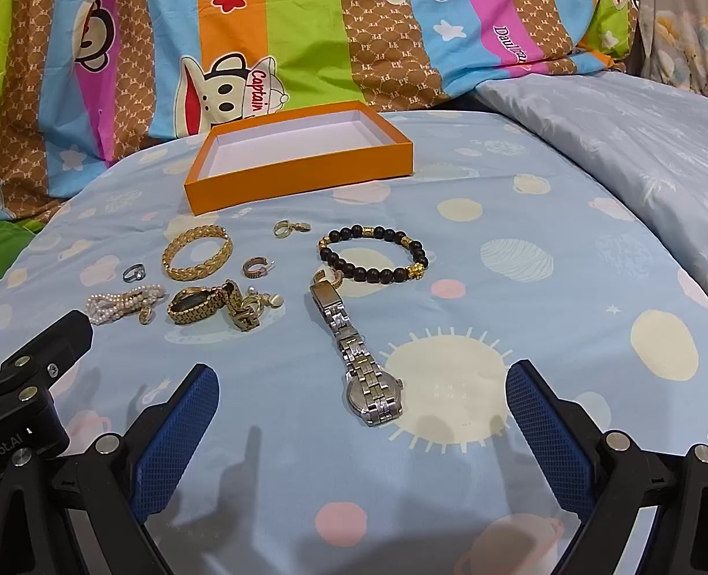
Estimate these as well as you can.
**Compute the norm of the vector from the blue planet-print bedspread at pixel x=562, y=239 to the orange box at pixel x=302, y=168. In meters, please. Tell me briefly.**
Roughly 0.22 meters.

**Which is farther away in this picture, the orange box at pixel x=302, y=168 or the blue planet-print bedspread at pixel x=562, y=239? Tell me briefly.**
The more distant is the orange box.

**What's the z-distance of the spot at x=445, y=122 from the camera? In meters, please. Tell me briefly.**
About 0.44 meters from the camera.

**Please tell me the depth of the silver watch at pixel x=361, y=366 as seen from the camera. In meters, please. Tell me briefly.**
That's 0.16 meters.

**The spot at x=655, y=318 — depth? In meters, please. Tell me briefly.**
0.16 meters, roughly.

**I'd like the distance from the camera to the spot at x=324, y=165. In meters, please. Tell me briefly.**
Roughly 0.29 meters from the viewpoint.

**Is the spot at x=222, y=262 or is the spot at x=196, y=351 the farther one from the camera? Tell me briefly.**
The spot at x=222, y=262 sits farther back.

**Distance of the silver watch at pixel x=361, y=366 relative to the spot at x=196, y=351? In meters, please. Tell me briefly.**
Straight line: 0.09 meters.

